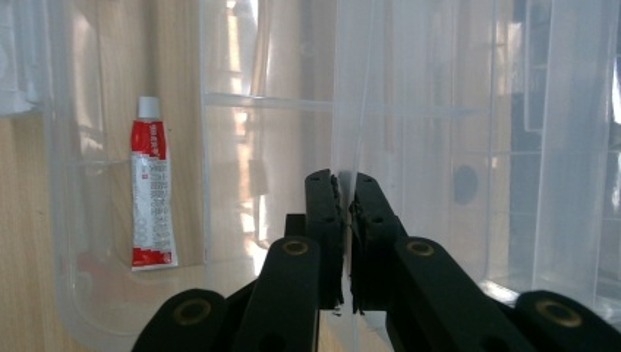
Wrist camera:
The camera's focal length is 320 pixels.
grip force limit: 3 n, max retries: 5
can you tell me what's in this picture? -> a black gripper reaches over a clear plastic container with dividers, with a red and white tube lying in the left section.
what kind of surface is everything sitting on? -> a light wood-look surface
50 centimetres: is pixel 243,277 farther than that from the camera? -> no
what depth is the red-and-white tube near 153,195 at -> approx. 22.5 centimetres
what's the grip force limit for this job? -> the grip force limit is 3 n.
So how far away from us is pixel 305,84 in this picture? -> approx. 25.0 centimetres
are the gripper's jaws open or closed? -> pretty much closed
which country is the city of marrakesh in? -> morocco
